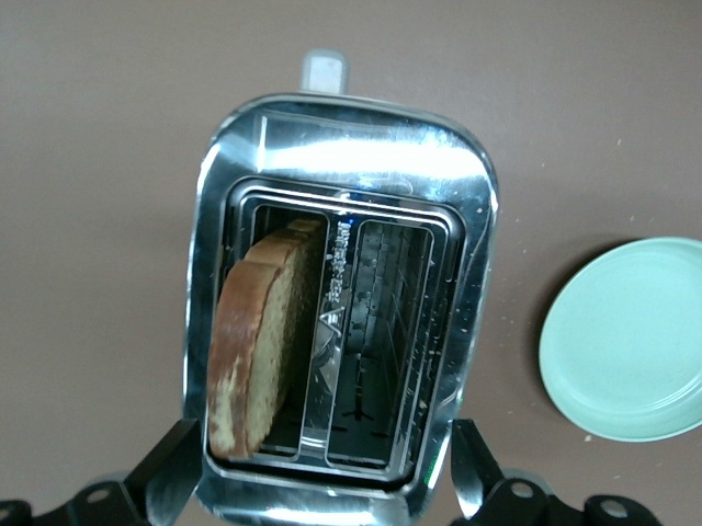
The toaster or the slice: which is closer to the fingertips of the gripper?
the slice
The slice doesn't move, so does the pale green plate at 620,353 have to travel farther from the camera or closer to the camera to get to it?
closer
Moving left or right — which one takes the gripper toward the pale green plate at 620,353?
right
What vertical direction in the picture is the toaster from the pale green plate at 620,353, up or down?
up
